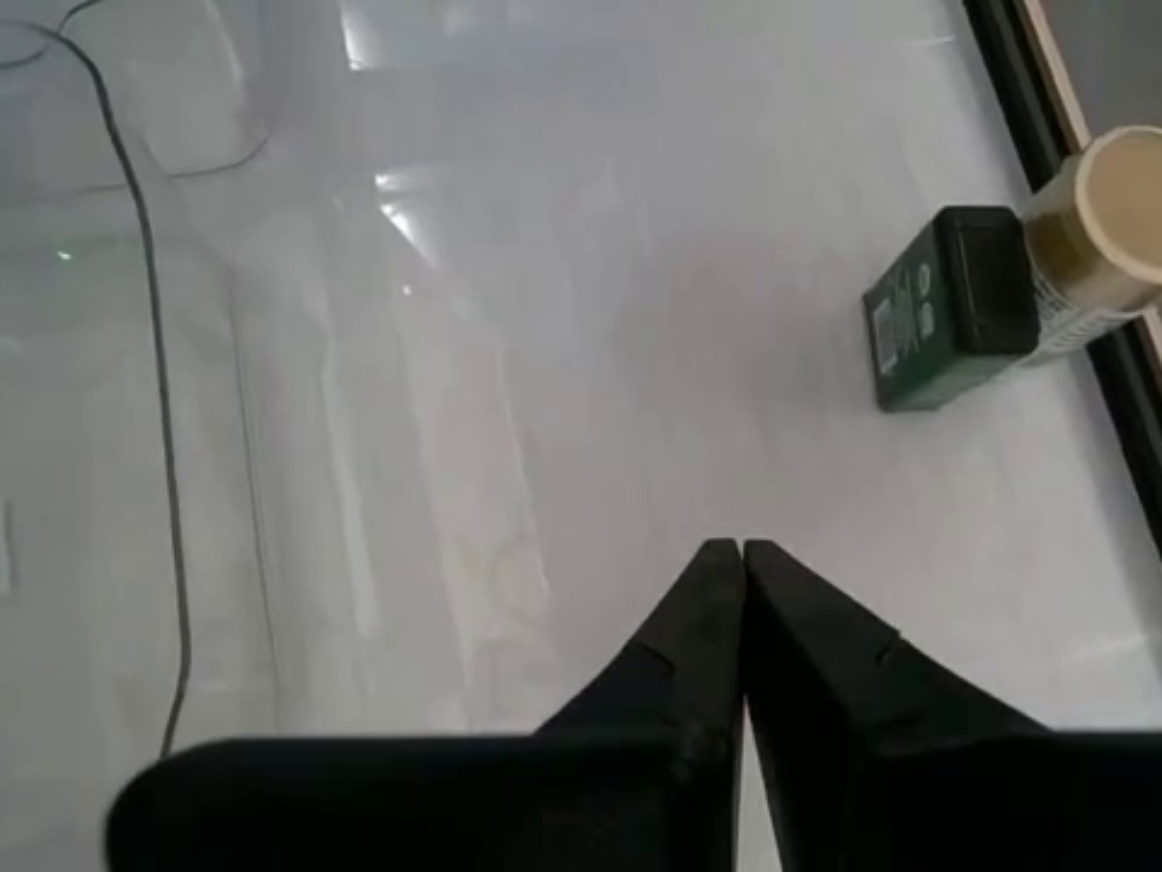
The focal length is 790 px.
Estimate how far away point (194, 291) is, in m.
0.33
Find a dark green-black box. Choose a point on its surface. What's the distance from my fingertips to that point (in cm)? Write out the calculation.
Where the fingertips would meet: pixel (742, 572), depth ≈ 10.9 cm
Dark green-black box: pixel (952, 318), depth ≈ 27.8 cm
Ahead = object depth − fingertip depth = 27.8 − 10.9 = 16.9 cm
Right of the fingertips ≈ 9.1 cm
Down from the fingertips ≈ -6.1 cm
Total distance = √(ahead² + right² + down²) = √(16.9² + 9.1² + (-6.1)²) = 20.1 cm
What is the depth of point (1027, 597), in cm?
34.1
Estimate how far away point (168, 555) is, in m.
0.30
